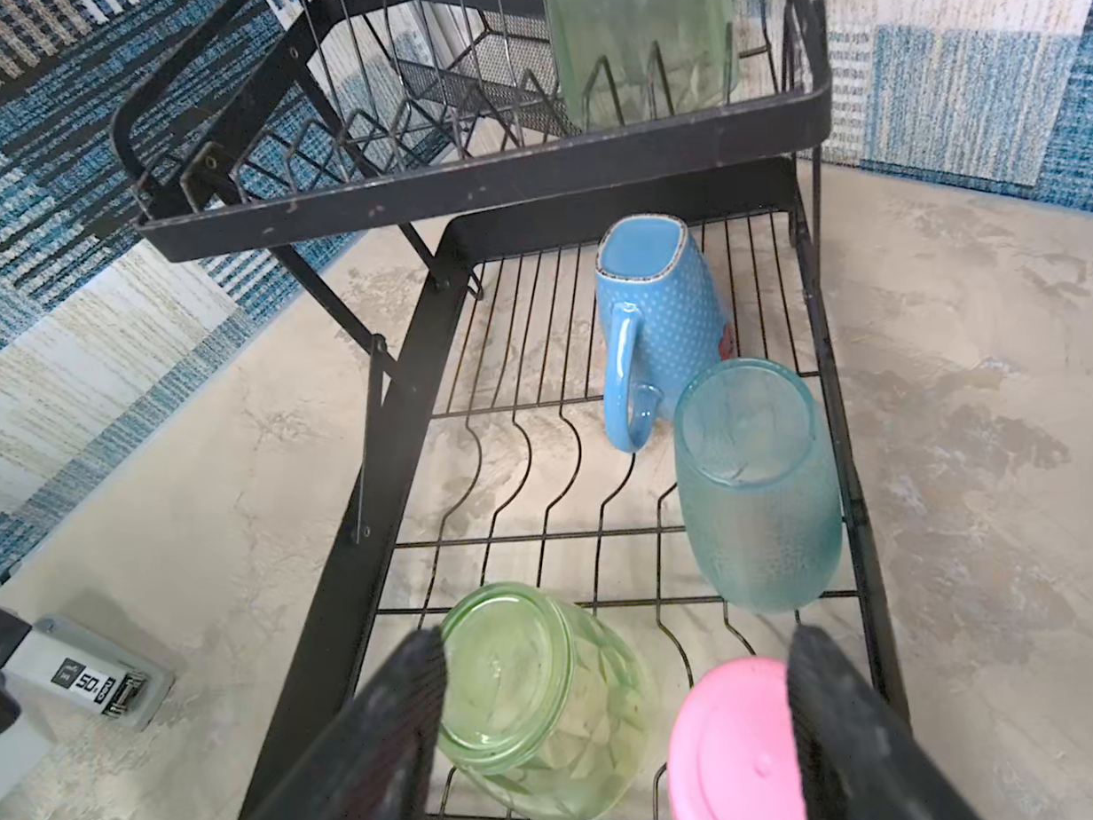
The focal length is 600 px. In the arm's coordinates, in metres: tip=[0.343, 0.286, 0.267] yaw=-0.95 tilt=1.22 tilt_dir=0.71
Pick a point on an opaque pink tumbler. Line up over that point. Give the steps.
Opaque pink tumbler: at (733, 769)
Where the gripper would land: (718, 798)
Error right in the picture: about 0.005 m
Error up in the picture: about 0.007 m
Picture right, in the arm's axes = (cos(yaw), sin(yaw)) = (cos(-0.95), sin(-0.95)) = (0.582, -0.813)
Picture up, in the arm's axes = (-sin(yaw), cos(yaw)) = (0.813, 0.582)
Move = error right * picture right + error up * picture up = 0.005 * (0.582, -0.813) + 0.007 * (0.813, 0.582) = (0.009, 0.000) m
Goal = tip + move = (0.343, 0.286) + (0.009, 0.000) = (0.352, 0.286) m
Length of the move = sqrt(0.009^2 + 0.000^2) = 0.009 m
Lined up before moving (within 0.02 m)? 0.009 < 0.02, so yes
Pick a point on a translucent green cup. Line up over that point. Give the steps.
Translucent green cup: at (549, 692)
Where the gripper would land: (718, 798)
Error right in the picture: about -0.064 m
Error up in the picture: about 0.035 m
Picture right, in the arm's axes = (cos(yaw), sin(yaw)) = (cos(-0.95), sin(-0.95)) = (0.582, -0.813)
Picture up, in the arm's axes = (-sin(yaw), cos(yaw)) = (0.813, 0.582)
Move = error right * picture right + error up * picture up = -0.064 * (0.582, -0.813) + 0.035 * (0.813, 0.582) = (-0.009, 0.072) m
Goal = tip + move = (0.343, 0.286) + (-0.009, 0.072) = (0.334, 0.358) m
Length of the move = sqrt((-0.009)^2 + 0.072^2) = 0.073 m
Lined up before moving (within 0.02 m)? 0.073 >= 0.02, so no
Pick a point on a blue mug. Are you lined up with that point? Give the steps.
Blue mug: at (667, 329)
Where the gripper would land: (718, 798)
Error right in the picture: about -0.008 m
Error up in the picture: about 0.201 m
Picture right, in the arm's axes = (cos(yaw), sin(yaw)) = (cos(-0.95), sin(-0.95)) = (0.582, -0.813)
Picture up, in the arm's axes = (-sin(yaw), cos(yaw)) = (0.813, 0.582)
Move = error right * picture right + error up * picture up = -0.008 * (0.582, -0.813) + 0.201 * (0.813, 0.582) = (0.159, 0.123) m
Goal = tip + move = (0.343, 0.286) + (0.159, 0.123) = (0.502, 0.409) m
Length of the move = sqrt(0.159^2 + 0.123^2) = 0.201 m
Lined up (within 0.02 m)? 0.201 >= 0.02, so no
